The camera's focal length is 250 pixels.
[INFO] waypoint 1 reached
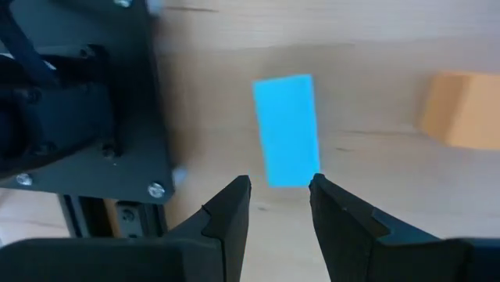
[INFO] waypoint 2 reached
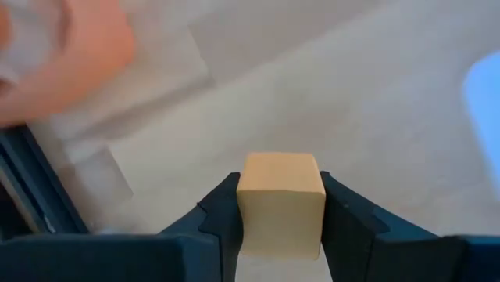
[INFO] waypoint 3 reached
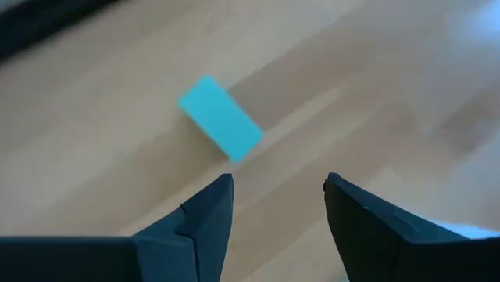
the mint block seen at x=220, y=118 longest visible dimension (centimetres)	6.3
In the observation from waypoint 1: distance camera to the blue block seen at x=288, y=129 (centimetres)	13.5
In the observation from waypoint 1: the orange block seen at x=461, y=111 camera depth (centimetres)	11.0
